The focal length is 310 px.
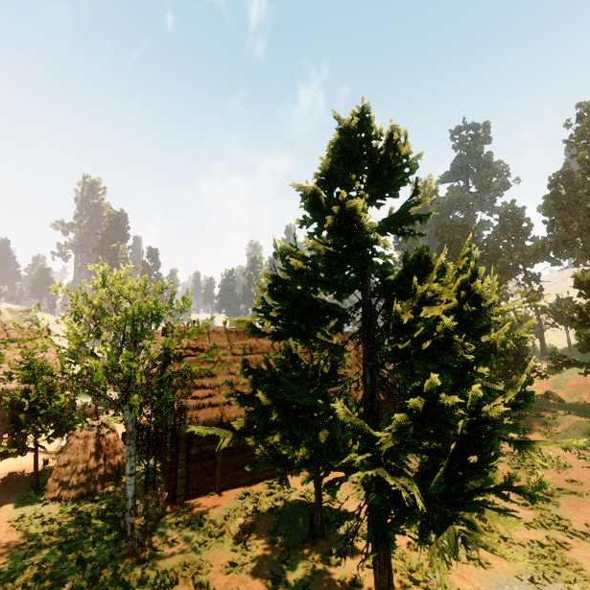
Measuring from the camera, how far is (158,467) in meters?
17.2

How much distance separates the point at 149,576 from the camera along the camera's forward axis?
9.80 meters

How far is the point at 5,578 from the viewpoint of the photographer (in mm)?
9824

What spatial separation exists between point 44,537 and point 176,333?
28.7 ft

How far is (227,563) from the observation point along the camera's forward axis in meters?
10.1

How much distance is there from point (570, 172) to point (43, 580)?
74247 mm

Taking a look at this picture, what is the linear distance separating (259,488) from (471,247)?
1499 centimetres

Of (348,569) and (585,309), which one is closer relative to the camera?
(348,569)

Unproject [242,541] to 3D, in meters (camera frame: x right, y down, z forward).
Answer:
(-1.90, 8.89, 11.17)

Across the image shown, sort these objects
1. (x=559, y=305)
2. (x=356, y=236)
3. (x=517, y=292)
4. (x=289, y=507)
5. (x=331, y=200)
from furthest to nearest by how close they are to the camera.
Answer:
(x=559, y=305), (x=517, y=292), (x=289, y=507), (x=331, y=200), (x=356, y=236)

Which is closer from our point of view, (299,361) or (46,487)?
(299,361)

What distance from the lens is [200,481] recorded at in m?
14.4

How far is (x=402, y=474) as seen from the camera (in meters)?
3.62

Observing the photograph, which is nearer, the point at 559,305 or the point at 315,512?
the point at 315,512

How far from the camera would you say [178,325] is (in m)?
14.8

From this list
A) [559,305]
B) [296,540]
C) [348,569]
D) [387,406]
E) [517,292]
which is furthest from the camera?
[559,305]

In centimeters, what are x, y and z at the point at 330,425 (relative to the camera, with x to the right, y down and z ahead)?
(69, 251, 593)

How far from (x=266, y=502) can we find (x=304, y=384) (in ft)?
18.9

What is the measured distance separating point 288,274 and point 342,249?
112 centimetres

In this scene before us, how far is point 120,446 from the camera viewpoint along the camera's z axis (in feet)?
54.1

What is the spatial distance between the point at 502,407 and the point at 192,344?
1623 centimetres

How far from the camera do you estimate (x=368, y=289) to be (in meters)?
6.43

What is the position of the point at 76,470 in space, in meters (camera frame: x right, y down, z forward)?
(-10.45, 8.37, 14.85)
